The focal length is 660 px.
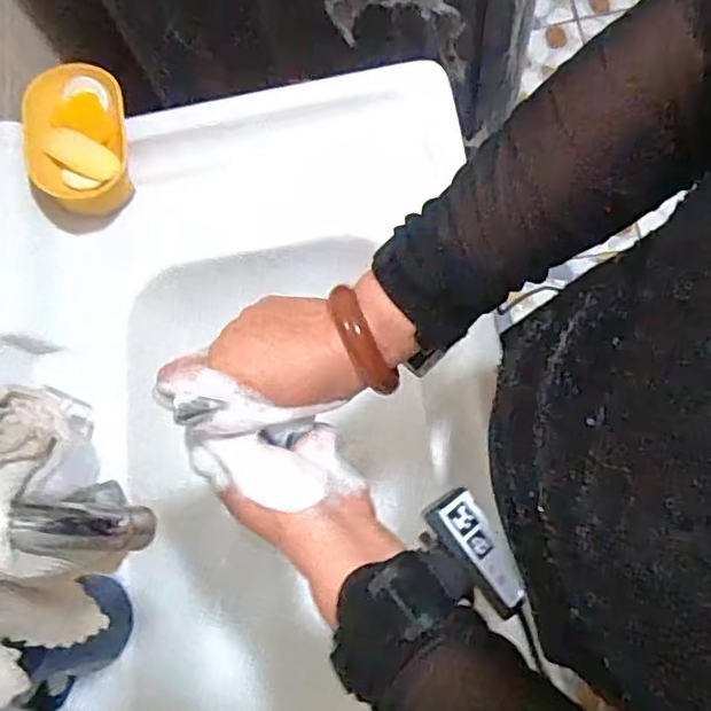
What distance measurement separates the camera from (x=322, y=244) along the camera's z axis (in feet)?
2.097

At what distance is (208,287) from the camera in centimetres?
63.5

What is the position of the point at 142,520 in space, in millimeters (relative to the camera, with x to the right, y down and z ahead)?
(-110, 85, 340)

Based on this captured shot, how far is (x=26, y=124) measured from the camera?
0.631m

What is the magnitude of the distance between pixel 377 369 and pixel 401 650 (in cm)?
14.7

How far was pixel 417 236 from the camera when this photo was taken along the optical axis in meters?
0.351

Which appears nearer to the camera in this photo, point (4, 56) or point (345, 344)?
point (345, 344)

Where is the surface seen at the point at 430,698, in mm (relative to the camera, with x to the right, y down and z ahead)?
(35, 162, 309)

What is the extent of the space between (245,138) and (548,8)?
4.014 ft

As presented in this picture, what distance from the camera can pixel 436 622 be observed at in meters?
0.326

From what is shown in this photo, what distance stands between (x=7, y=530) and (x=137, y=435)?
0.363 meters

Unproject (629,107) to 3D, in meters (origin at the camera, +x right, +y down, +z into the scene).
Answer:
(0.123, -0.112, 0.295)

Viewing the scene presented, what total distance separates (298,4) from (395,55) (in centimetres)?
14.3

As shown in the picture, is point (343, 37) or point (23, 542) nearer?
point (23, 542)

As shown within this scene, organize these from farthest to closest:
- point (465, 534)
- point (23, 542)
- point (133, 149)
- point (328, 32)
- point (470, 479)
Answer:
point (328, 32), point (133, 149), point (470, 479), point (465, 534), point (23, 542)

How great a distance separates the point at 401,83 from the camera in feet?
2.058

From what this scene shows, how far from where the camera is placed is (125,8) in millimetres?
760

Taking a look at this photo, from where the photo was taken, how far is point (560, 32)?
61.77 inches

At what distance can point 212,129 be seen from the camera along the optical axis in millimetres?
660

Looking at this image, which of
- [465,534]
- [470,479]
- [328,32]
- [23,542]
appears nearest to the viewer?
[23,542]

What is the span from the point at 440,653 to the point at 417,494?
0.358m

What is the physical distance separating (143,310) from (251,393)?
304 millimetres

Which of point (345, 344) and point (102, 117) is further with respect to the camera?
point (102, 117)
